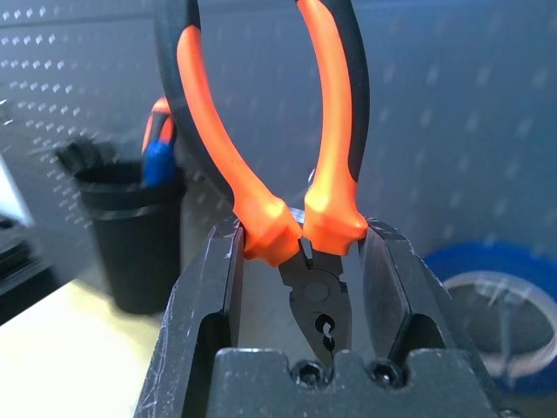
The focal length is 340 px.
[INFO] the pliers at pixel <332, 165> camera depth (millimeters): 95
[INFO] distance from camera to point <186, 79> (millimeters): 83
[INFO] depth separation point <458, 261> to point <114, 265> (millimeters): 40
[INFO] estimated 3D distance, the pliers at pixel <332, 165> to point <458, 261> (millimeters): 169
